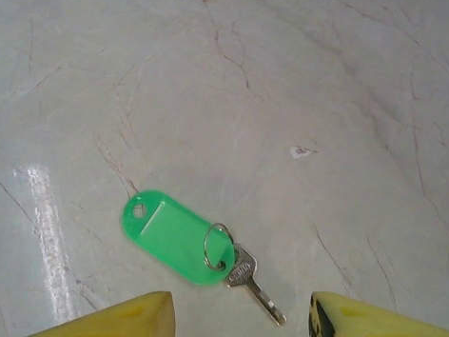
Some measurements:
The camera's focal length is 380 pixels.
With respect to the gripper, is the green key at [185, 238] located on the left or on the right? left
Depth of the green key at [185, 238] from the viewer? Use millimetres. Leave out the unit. 144
